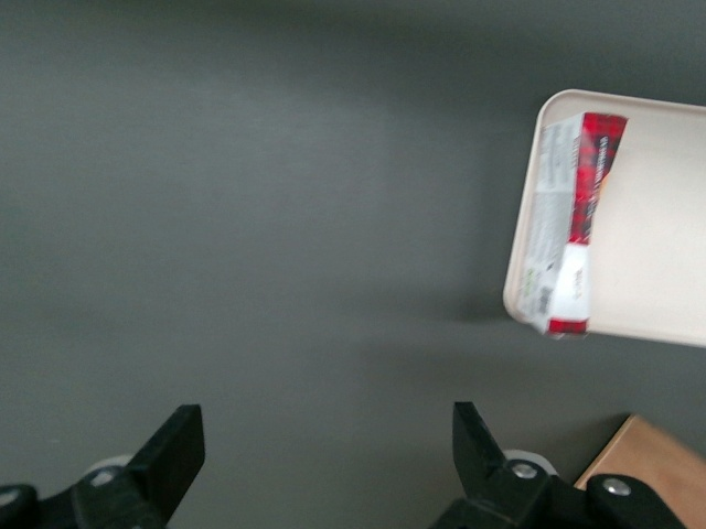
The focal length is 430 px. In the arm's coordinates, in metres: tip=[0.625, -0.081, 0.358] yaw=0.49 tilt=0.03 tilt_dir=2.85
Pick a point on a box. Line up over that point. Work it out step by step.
Box: pixel (568, 227)
Where the gripper would land: (351, 272)
Offset right in the picture: about 0.216 m
Offset up in the picture: about 0.055 m
Picture right, in the arm's axes = (cos(yaw), sin(yaw)) = (cos(0.49), sin(0.49)) = (0.882, 0.471)
Picture up, in the arm's axes = (-sin(yaw), cos(yaw)) = (-0.471, 0.882)
Move = offset right * picture right + offset up * picture up = 0.216 * (0.882, 0.471) + 0.055 * (-0.471, 0.882) = (0.165, 0.150) m
Target = tip + move = (0.625, -0.081) + (0.165, 0.150) = (0.790, 0.069) m
Length of the move = sqrt(0.165^2 + 0.150^2) = 0.223 m
Lined up to begin with (within 0.02 m)? 0.223 >= 0.02, so no
